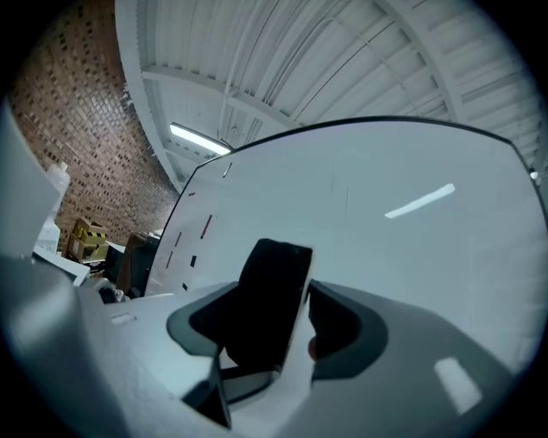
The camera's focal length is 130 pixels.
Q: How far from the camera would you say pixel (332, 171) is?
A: About 20.3cm
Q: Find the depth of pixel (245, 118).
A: About 147.6cm
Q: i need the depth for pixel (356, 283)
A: About 12.7cm
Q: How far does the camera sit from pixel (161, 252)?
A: About 43.4cm
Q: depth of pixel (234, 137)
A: About 183.9cm
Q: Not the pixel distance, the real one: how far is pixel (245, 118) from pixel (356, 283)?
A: About 202.6cm
